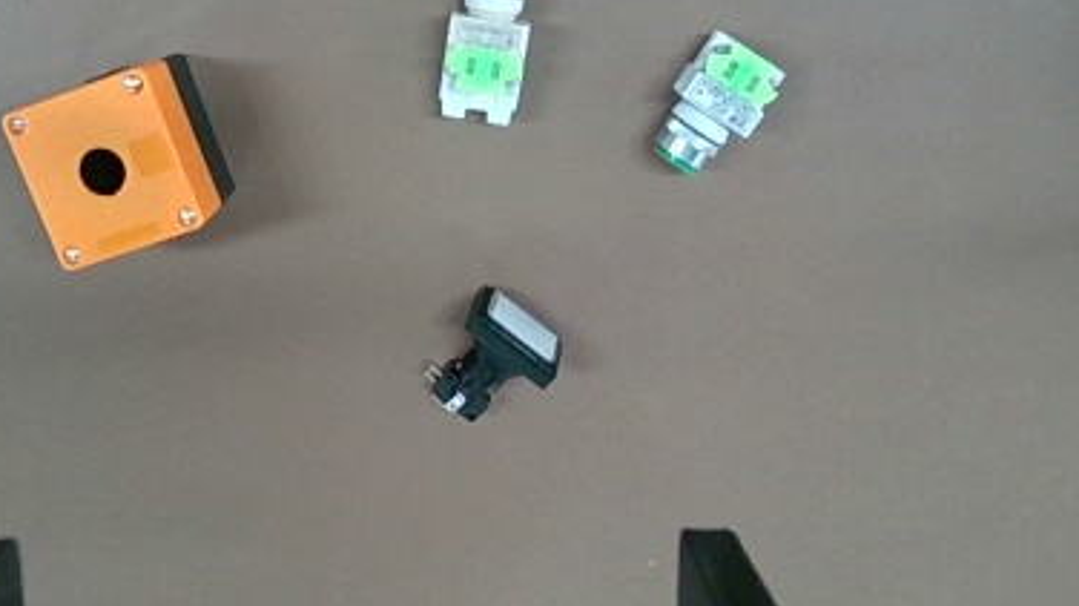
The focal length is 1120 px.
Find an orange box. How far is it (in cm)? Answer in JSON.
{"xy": [121, 162], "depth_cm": 50.6}
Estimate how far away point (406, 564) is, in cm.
59.3
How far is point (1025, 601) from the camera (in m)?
0.577
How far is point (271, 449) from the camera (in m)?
0.585
